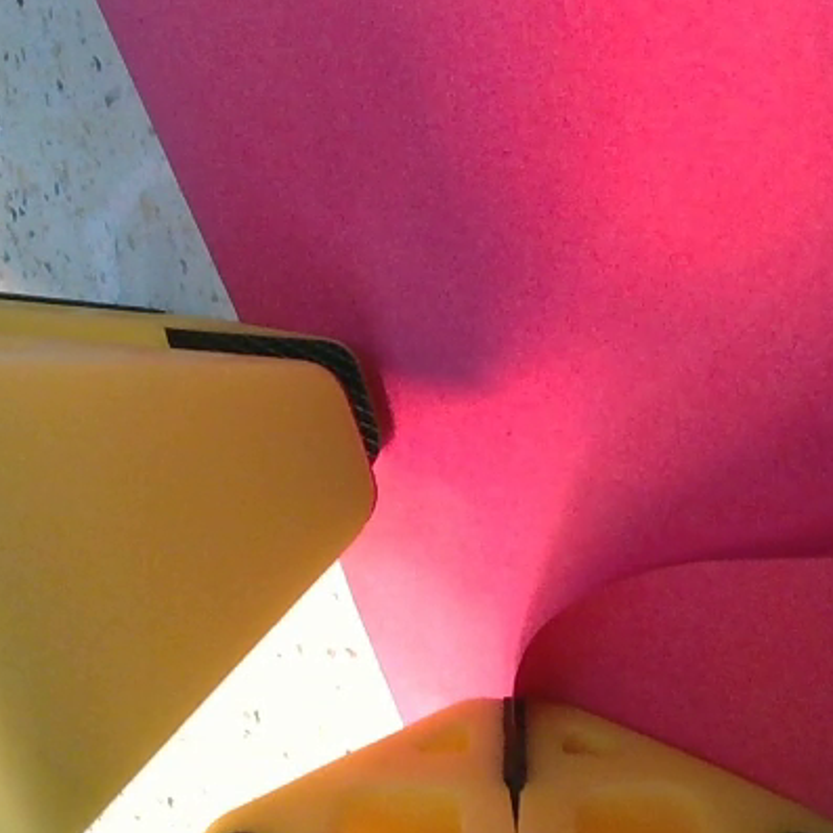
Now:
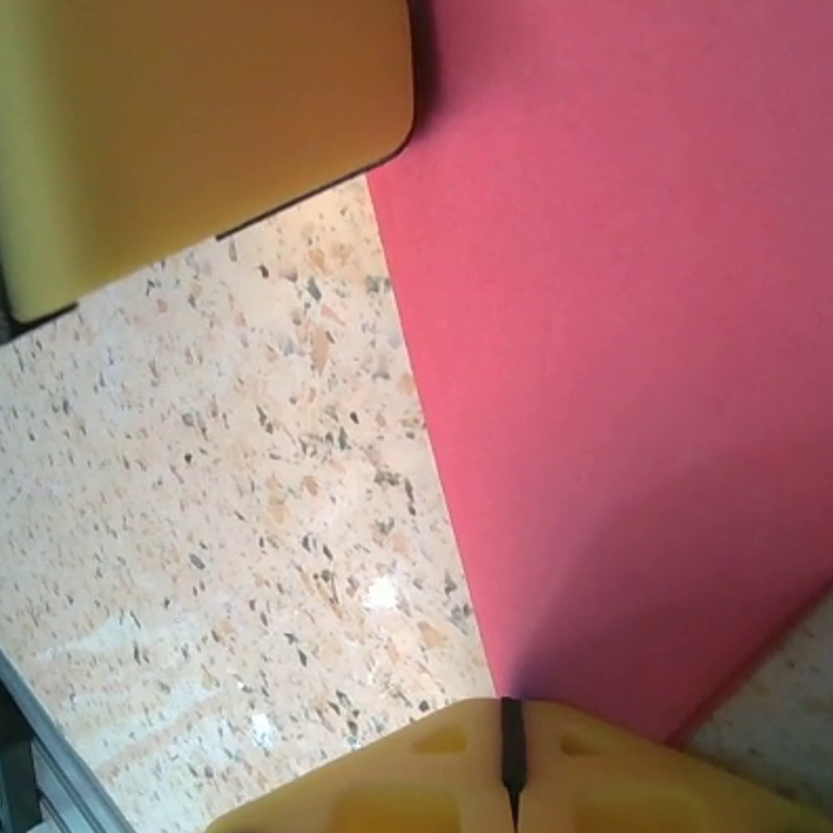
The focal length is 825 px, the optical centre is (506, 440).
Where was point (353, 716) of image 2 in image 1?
out of view
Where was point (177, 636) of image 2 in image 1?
out of view
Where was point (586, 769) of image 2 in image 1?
on the gripper
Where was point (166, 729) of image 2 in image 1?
out of view
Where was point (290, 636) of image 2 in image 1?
out of view
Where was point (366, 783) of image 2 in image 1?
on the gripper
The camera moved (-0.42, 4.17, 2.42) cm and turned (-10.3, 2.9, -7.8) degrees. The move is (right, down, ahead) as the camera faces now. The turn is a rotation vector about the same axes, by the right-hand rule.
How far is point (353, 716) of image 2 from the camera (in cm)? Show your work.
Match in image 1: out of view, so can't triangulate
Depth ≈ 12.1 cm
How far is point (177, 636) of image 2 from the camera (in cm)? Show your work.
Match in image 1: out of view, so can't triangulate
Depth ≈ 15.5 cm
